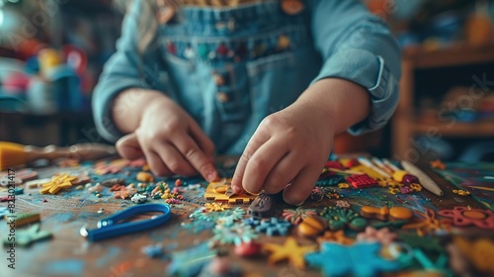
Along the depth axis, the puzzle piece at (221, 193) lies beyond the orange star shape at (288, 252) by 11.4cm.
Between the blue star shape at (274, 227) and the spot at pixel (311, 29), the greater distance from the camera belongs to the spot at pixel (311, 29).
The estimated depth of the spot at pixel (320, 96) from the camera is 46.4cm.
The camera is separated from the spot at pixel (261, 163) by 40.3cm.
